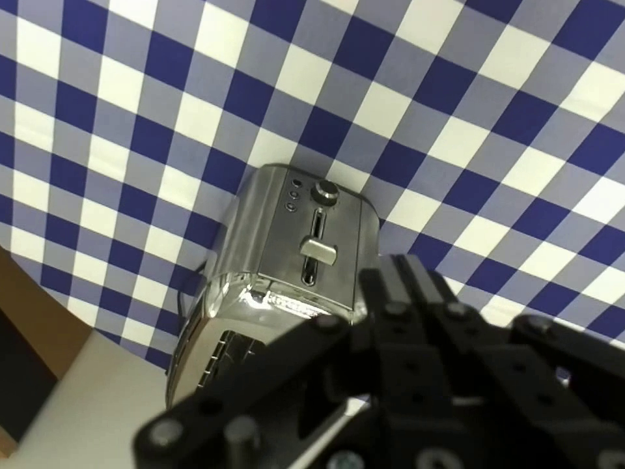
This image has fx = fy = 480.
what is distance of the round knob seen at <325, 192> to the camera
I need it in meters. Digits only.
0.441
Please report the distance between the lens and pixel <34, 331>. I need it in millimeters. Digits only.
995
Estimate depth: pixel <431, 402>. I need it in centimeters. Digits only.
8.7
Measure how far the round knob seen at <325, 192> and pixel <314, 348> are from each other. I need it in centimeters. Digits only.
33.8
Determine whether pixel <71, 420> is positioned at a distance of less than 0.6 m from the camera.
Nope.
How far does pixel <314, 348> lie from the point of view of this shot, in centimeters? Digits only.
11.0
